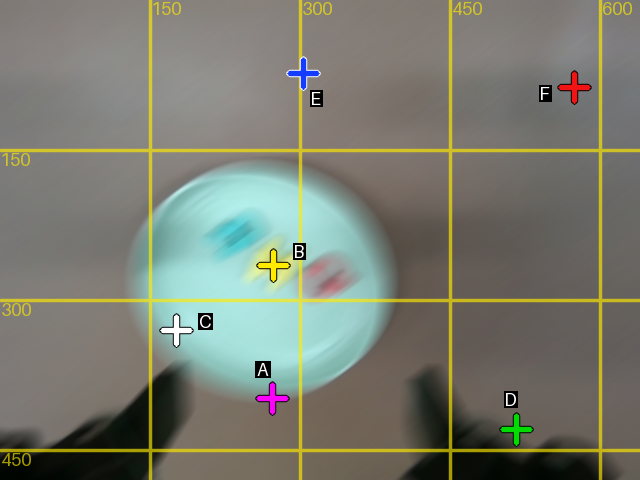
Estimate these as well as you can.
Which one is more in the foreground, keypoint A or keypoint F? Pretty sure it's keypoint F.
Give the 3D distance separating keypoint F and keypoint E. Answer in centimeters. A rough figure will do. Looks like 19 cm.
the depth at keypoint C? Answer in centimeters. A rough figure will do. That's 33 cm.
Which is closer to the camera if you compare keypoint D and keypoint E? Keypoint E sits closer.
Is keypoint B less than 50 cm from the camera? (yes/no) yes
